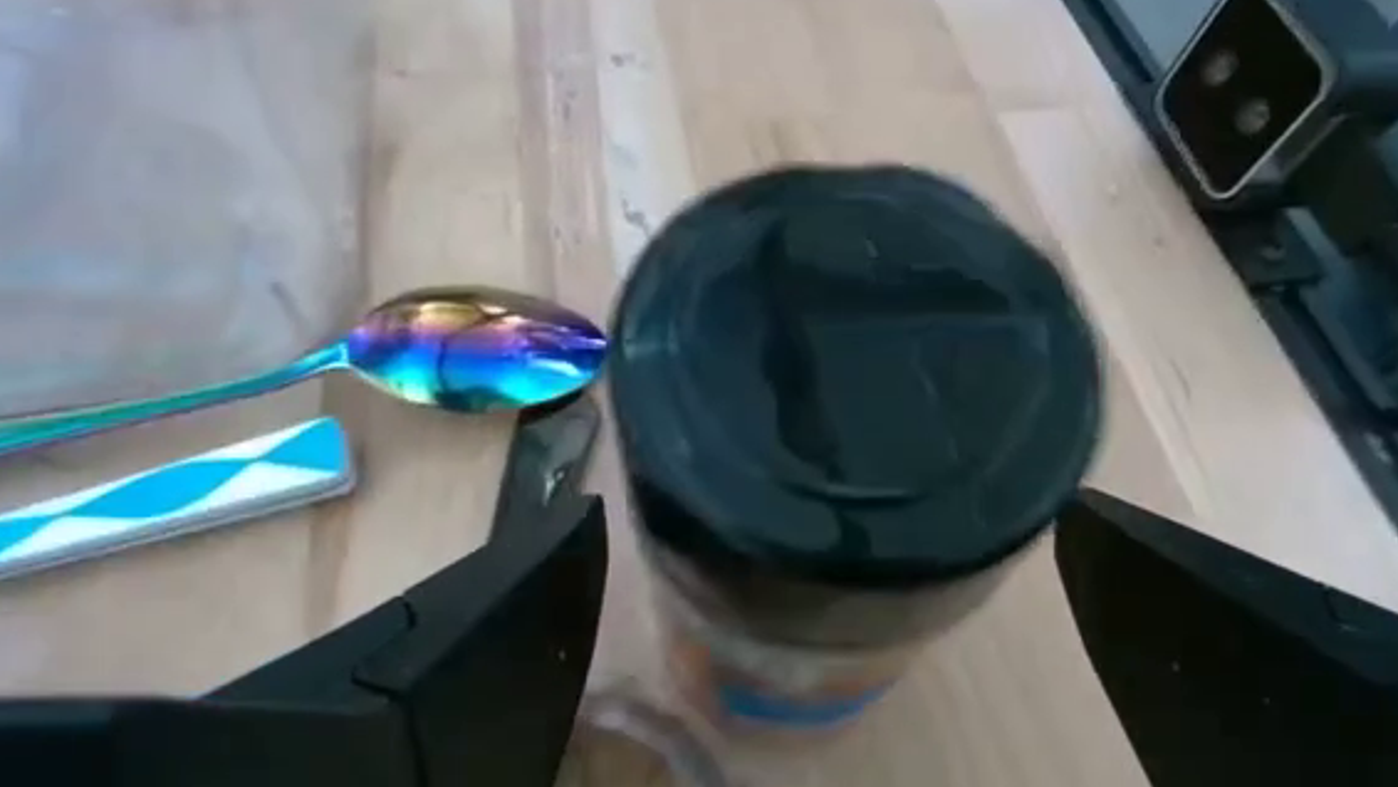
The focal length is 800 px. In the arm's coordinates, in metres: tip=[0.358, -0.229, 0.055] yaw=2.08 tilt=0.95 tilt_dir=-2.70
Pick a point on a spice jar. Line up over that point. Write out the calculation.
Spice jar: at (849, 459)
Spot straight below the gripper: (825, 516)
Gap right in the picture ≈ -0.005 m (measured parallel to the ground, though from here the point appears right of the landing spot)
Gap up in the picture ≈ -0.013 m (measured parallel to the ground, though from here the point appears above the landing spot)
Picture right, in the arm's axes = (cos(yaw), sin(yaw)) = (cos(2.08), sin(2.08)) = (-0.487, 0.873)
Picture up, in the arm's axes = (-sin(yaw), cos(yaw)) = (-0.873, -0.487)
Move = gap right · picture right + gap up · picture up = -0.005 · (-0.487, 0.873) + (-0.013) · (-0.873, -0.487) = (0.014, 0.002) m
Goal = tip + move = (0.358, -0.229) + (0.014, 0.002) = (0.372, -0.227) m
Length of the move = √(0.014² + 0.002²) = 0.014 m
Lined up before moving (within 0.02 m)? 0.014 < 0.02, so yes
